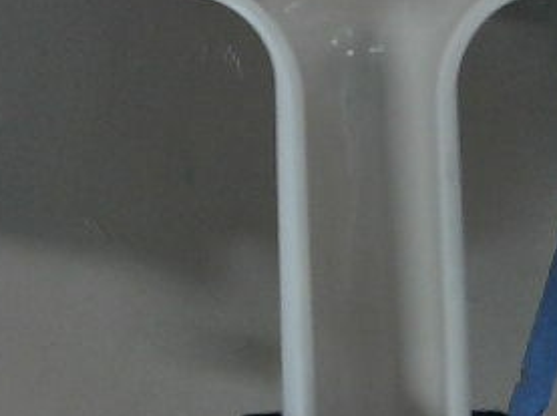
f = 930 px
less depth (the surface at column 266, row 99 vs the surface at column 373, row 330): the surface at column 373, row 330
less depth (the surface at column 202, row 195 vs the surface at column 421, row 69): the surface at column 421, row 69
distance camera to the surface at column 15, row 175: 9.5 inches
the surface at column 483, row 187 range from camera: 9.5 inches
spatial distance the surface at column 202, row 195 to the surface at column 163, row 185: 0.4 inches
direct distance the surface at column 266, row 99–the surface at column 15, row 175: 2.7 inches
